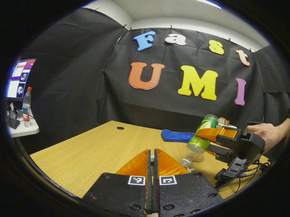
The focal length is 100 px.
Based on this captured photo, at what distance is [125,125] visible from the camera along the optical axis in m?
0.723

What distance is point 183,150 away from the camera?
1.319 ft

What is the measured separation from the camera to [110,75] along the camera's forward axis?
2.706ft

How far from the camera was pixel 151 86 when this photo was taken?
0.776 metres

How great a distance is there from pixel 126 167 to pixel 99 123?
2.798ft

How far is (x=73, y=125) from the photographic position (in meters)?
0.617

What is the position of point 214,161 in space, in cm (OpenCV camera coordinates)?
(30.4, 26.6, 28.0)

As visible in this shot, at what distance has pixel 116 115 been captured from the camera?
0.831 metres

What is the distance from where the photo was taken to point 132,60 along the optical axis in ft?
2.754

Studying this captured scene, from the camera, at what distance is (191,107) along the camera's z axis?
2.264 feet

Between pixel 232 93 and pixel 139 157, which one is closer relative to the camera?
pixel 139 157

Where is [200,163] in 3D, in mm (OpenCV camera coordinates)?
(220, 253, 282)

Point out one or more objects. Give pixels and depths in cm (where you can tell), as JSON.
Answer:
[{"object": "white toaster", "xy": [225, 123], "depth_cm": 48.0}, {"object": "monitor", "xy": [20, 78]}, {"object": "blue cloth", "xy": [175, 135], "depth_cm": 56.6}, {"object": "wooden table", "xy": [94, 154], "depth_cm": 27.8}, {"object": "tilted bottle", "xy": [199, 143]}]

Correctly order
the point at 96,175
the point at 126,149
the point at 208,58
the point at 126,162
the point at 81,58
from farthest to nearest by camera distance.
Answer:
the point at 208,58 → the point at 81,58 → the point at 126,149 → the point at 126,162 → the point at 96,175

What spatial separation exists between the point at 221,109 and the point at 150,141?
65.0cm

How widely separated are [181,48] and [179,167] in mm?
1057

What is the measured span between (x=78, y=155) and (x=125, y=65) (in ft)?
2.918

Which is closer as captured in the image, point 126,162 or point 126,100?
point 126,162
